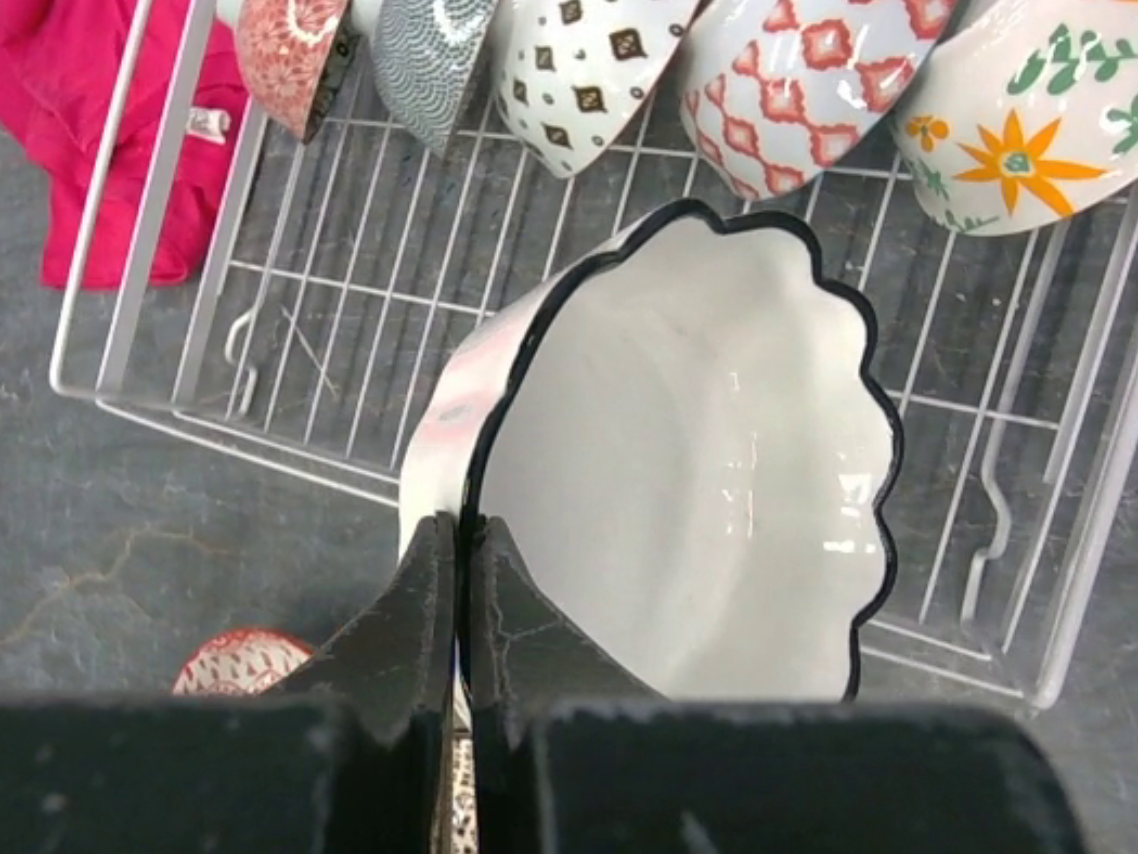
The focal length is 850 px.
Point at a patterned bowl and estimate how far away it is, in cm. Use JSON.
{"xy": [811, 40], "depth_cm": 26.2}
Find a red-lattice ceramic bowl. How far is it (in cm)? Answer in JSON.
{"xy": [295, 40], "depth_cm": 34.7}
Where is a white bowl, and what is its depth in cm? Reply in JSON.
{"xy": [673, 419], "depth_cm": 20.9}
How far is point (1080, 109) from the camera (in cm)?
23.8
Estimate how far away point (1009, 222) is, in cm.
27.3
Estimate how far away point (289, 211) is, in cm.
50.0
